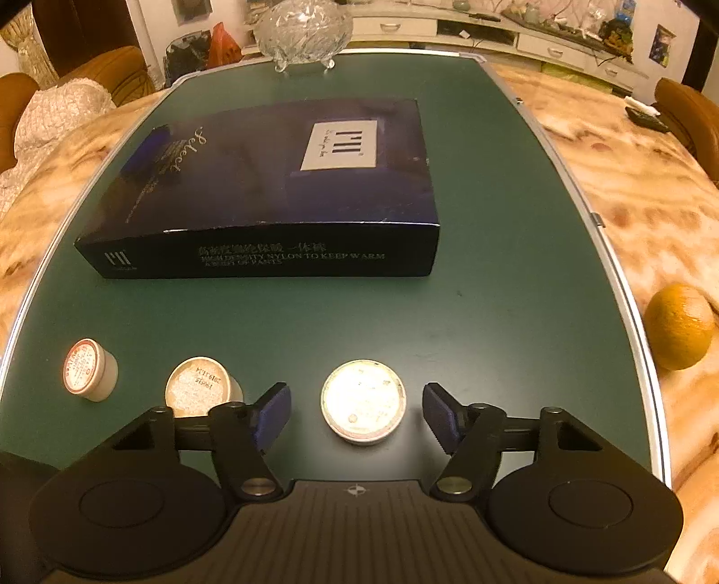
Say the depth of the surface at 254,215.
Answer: about 18.4 centimeters
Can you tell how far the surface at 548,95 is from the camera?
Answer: about 40.5 centimeters
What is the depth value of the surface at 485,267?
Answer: about 21.7 centimeters
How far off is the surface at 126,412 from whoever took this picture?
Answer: about 17.6 centimeters
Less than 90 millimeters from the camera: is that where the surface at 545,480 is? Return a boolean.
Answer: true
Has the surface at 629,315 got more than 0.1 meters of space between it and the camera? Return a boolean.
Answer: true
